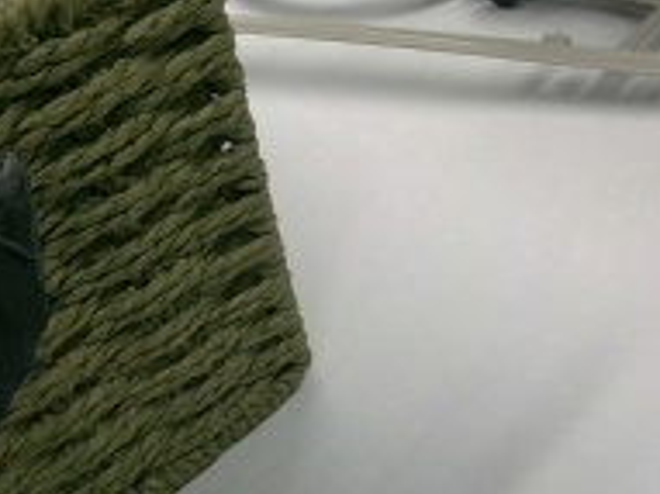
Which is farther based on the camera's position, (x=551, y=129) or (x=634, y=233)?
(x=551, y=129)

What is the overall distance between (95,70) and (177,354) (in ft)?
0.220

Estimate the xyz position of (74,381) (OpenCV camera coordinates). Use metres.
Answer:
(-0.050, 0.026, 0.147)

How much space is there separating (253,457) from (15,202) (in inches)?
4.63

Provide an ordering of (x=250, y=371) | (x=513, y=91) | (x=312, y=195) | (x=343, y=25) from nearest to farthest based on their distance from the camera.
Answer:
(x=250, y=371)
(x=312, y=195)
(x=513, y=91)
(x=343, y=25)

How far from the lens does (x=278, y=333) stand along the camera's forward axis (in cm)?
18.3

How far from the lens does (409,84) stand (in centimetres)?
30.1

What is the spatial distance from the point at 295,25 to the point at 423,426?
0.703ft

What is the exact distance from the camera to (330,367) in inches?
8.04

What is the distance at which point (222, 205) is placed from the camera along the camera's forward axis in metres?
0.155

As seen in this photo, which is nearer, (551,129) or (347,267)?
(347,267)

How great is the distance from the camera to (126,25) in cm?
12.1

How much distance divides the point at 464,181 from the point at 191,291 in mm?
125

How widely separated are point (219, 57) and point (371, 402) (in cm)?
10.0

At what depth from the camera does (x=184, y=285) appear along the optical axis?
156mm

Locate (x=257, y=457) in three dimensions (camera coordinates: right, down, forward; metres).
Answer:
(-0.018, 0.052, 0.186)

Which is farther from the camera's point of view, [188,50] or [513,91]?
[513,91]

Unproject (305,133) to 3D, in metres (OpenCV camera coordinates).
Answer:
(-0.009, -0.044, 0.286)

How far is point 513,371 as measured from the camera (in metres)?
0.195

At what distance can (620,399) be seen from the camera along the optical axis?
18.6 cm

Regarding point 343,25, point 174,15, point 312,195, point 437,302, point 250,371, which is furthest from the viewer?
point 343,25

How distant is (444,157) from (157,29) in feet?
0.517

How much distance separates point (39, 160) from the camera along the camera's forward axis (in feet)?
0.399
